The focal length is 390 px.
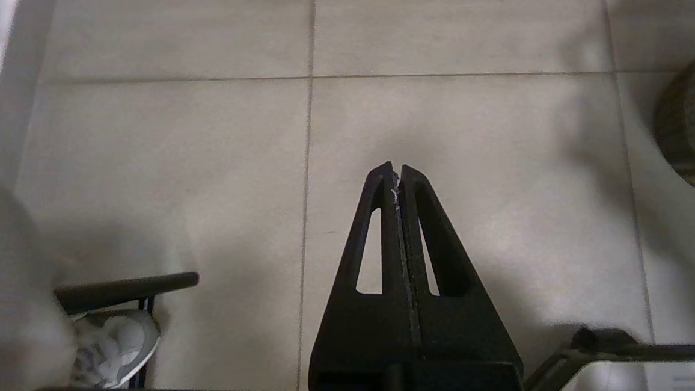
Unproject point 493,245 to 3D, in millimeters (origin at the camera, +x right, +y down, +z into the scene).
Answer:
(265, 89, 699)

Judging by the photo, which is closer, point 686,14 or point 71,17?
point 686,14

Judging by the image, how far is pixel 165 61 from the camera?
82.5 cm

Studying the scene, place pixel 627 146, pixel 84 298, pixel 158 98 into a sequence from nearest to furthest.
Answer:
pixel 84 298
pixel 627 146
pixel 158 98

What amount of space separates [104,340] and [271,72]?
0.544m

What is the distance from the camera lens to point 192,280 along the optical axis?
714mm

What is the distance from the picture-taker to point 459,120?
748 millimetres

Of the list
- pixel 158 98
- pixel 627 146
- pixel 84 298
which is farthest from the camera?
pixel 158 98

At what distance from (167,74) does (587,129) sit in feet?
2.750

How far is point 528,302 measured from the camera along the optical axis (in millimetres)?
676

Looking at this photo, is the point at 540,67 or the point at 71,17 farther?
the point at 71,17

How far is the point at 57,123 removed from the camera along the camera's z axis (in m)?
0.820

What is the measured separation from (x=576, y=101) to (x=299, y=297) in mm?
639

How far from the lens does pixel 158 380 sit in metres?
0.707

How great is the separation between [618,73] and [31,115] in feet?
3.872

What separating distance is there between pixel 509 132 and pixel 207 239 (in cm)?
60.5

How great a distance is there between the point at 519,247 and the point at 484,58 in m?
0.374

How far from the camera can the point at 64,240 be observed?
773mm

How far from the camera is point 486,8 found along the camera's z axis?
784mm

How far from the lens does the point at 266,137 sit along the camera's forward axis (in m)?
0.775

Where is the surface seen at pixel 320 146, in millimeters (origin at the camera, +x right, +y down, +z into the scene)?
(-51, -95, 763)

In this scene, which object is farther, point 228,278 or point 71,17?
point 71,17

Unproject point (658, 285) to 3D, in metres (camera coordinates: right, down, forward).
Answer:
(0.542, 0.157, 0.659)
